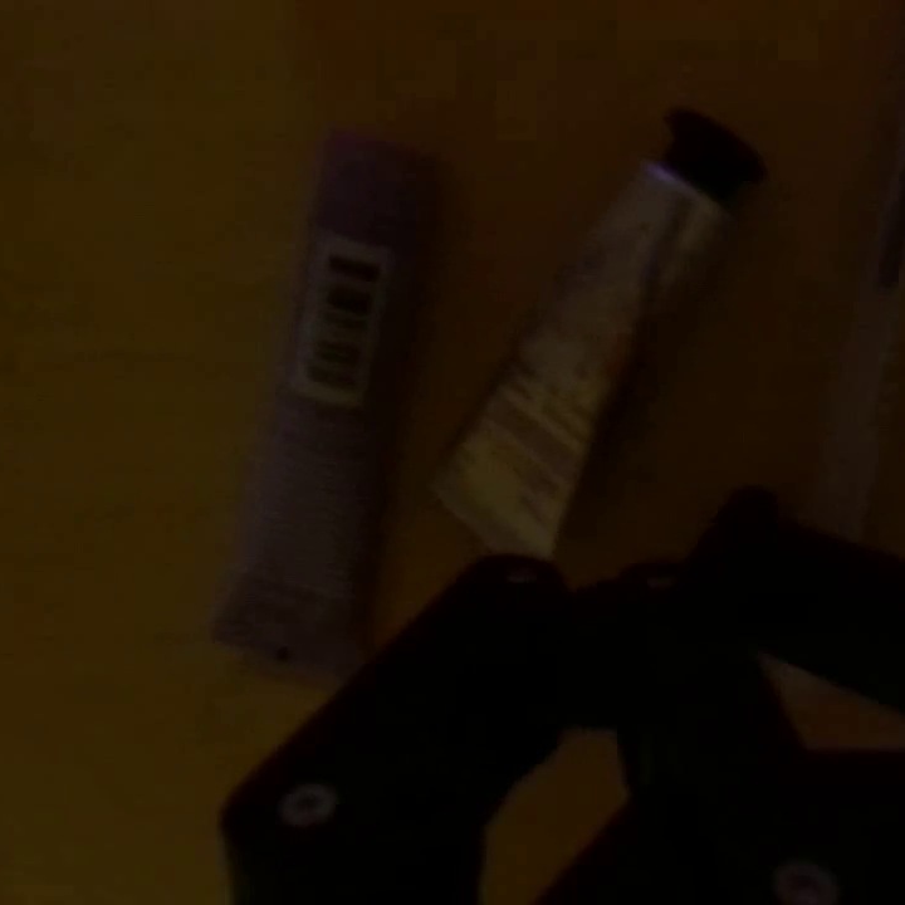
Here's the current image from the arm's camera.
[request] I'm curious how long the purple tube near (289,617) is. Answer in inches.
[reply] About 3.7 inches.
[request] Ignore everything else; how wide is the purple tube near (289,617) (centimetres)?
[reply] Around 2.1 centimetres across.
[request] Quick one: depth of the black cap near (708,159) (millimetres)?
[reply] About 144 millimetres from the camera.
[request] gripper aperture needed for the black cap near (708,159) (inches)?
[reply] About 0.4 inches, judging by the image.
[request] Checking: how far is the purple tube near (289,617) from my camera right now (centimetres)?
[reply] Its depth is about 16.5 centimetres.
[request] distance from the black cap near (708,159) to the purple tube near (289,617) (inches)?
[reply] It's about 4.2 inches.
